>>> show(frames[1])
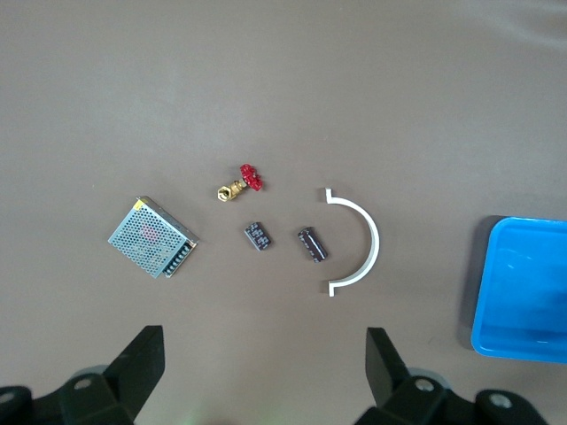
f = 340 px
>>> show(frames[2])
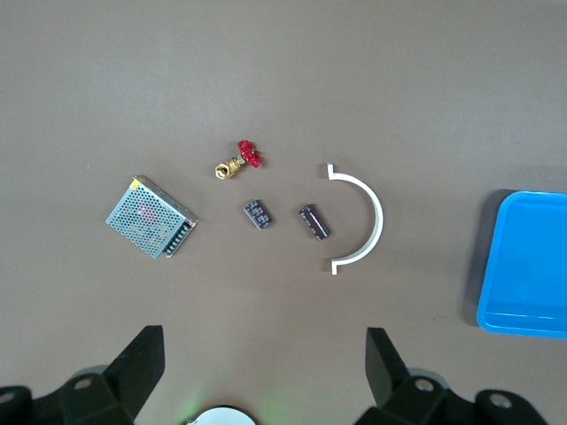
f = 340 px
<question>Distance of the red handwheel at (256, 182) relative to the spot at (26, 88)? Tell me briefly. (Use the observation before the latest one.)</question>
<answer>The distance is about 17.6 in.</answer>
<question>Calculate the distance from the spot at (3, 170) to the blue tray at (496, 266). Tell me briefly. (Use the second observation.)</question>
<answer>Roughly 36.2 in.</answer>
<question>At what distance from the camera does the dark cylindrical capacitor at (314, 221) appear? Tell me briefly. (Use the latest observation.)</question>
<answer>It's 23.4 in away.</answer>
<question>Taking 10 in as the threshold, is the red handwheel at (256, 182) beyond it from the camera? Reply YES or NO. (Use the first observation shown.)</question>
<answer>YES</answer>
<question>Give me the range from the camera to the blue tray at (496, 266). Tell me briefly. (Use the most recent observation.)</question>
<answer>About 24.6 in from the camera.</answer>
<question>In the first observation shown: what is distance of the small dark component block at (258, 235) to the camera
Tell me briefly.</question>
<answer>The depth is 24.2 in.</answer>
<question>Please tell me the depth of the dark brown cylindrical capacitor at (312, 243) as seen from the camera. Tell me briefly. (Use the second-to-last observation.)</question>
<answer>It's 24.1 in away.</answer>
